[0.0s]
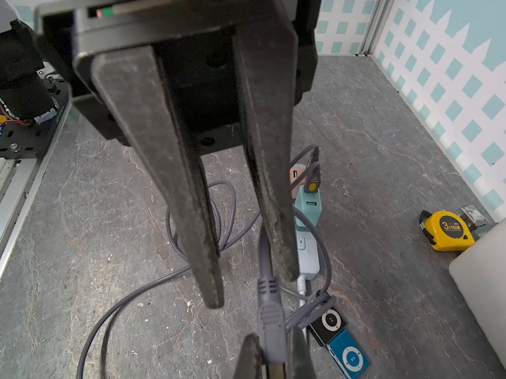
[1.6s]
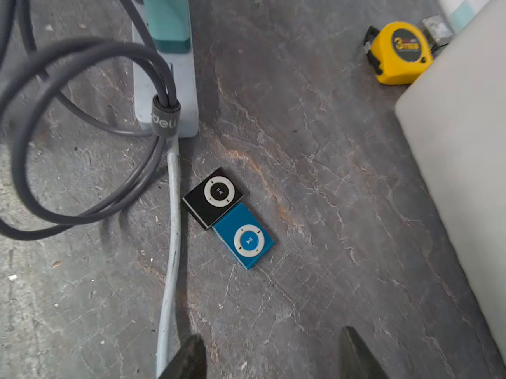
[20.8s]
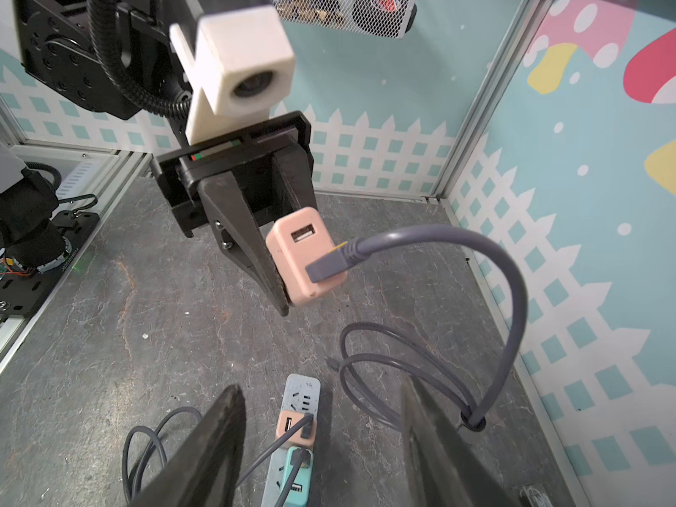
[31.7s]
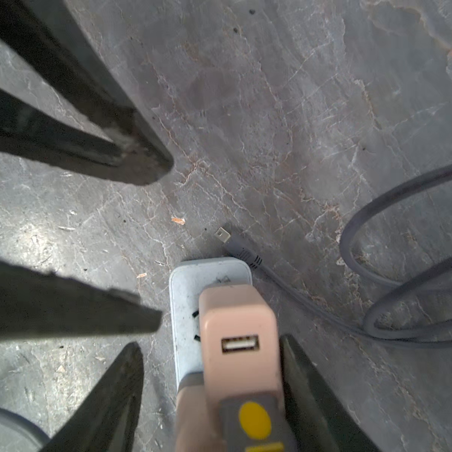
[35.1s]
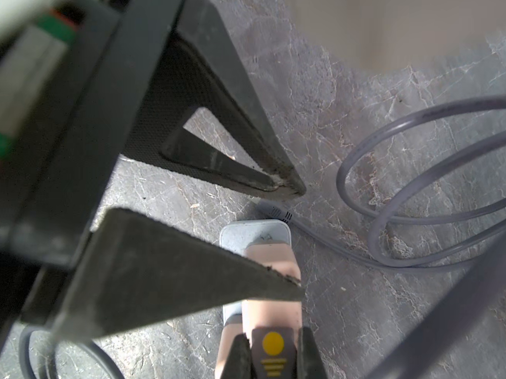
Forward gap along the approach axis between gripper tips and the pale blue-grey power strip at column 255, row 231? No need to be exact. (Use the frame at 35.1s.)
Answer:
3 in
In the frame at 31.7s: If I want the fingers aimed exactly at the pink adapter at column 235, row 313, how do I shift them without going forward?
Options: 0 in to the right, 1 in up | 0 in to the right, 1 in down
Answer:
0 in to the right, 1 in up
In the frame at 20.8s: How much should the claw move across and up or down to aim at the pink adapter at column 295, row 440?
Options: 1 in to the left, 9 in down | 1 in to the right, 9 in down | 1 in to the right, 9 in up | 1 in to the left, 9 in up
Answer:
1 in to the left, 9 in down
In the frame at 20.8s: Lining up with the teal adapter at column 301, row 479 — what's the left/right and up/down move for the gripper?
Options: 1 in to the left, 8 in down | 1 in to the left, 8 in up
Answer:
1 in to the left, 8 in down
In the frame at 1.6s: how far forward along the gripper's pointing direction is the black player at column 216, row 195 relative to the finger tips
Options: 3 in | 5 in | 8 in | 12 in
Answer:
5 in
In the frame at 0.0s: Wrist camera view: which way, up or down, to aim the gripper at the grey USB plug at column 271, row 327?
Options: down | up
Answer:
up
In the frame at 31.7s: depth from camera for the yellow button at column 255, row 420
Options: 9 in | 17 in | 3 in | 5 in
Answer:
3 in
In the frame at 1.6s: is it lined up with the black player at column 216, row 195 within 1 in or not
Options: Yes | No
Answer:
No
